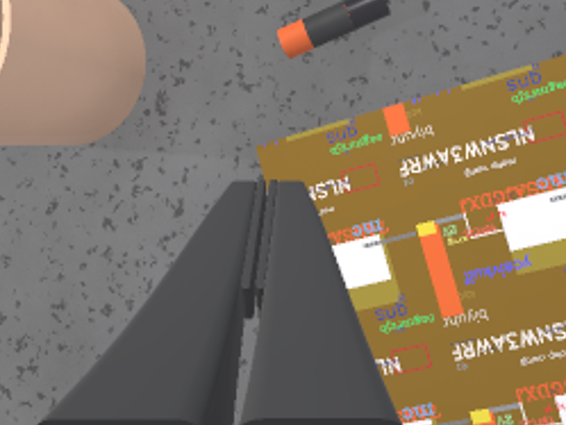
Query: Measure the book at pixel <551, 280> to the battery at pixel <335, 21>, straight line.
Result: 13.8cm.
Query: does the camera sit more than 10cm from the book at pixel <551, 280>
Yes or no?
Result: Yes.
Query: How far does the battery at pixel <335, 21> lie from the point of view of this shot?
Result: 21.7cm.
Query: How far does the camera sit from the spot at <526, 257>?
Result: 20.7cm.
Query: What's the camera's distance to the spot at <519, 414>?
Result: 21.6cm.
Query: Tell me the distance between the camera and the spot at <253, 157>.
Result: 24.9cm.
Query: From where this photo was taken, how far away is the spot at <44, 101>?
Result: 20.7cm.
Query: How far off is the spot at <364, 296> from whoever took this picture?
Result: 22.7cm.
